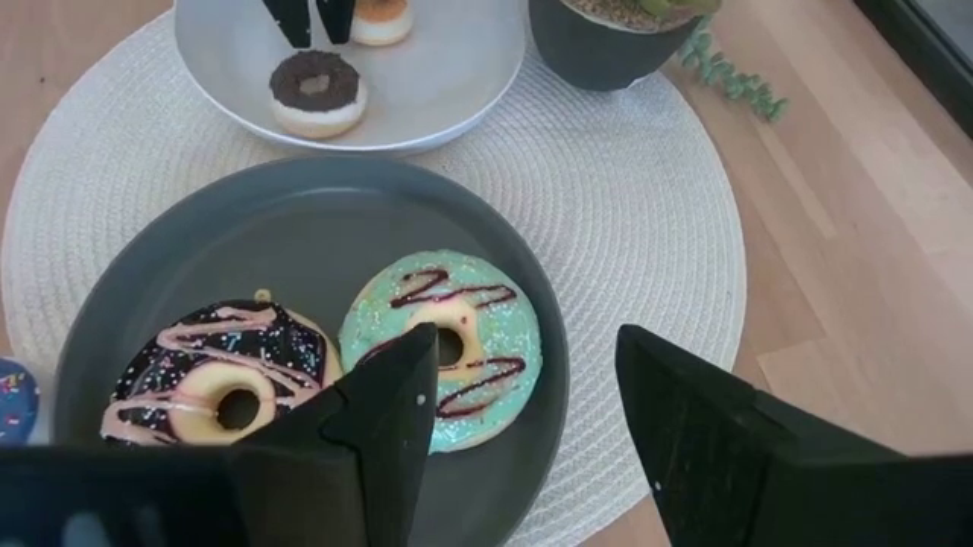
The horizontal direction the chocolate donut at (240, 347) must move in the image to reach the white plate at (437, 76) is right.
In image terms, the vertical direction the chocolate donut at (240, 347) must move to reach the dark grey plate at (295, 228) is up.
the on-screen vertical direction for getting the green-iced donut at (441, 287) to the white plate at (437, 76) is up
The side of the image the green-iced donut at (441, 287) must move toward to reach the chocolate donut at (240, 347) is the left.
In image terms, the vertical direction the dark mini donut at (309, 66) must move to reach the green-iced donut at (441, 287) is down.
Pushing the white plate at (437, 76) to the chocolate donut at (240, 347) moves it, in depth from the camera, closer
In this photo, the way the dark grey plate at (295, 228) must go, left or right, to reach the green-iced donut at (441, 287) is right.
